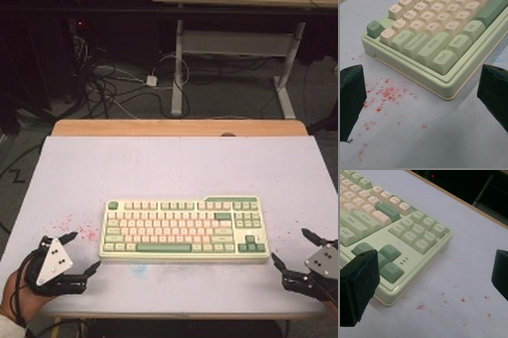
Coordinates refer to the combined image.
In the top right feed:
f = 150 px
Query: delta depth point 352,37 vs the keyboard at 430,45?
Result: ~10.9cm
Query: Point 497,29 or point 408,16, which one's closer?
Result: point 497,29
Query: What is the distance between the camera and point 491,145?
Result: ~11.3cm
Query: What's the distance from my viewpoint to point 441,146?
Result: ~12.0cm
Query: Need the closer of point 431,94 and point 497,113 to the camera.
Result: point 497,113
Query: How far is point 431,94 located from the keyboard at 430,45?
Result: ~4.8cm
